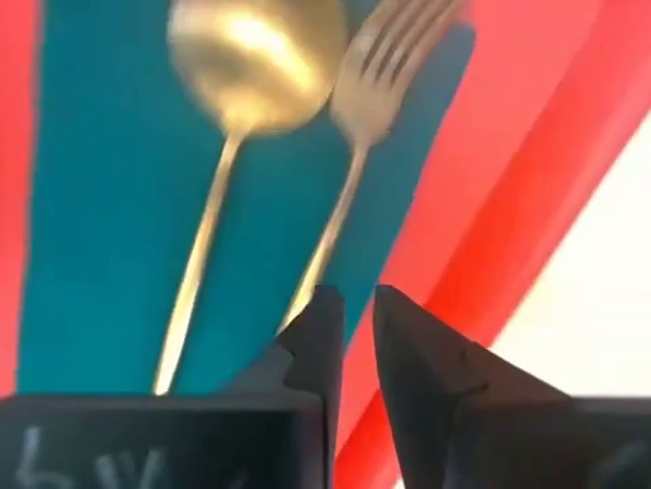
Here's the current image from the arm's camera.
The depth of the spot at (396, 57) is 14.6 cm.
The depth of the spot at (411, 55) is 14.7 cm.
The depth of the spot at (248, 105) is 14.7 cm.
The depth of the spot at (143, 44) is 14.0 cm.
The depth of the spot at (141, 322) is 17.2 cm.
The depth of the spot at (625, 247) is 17.7 cm.
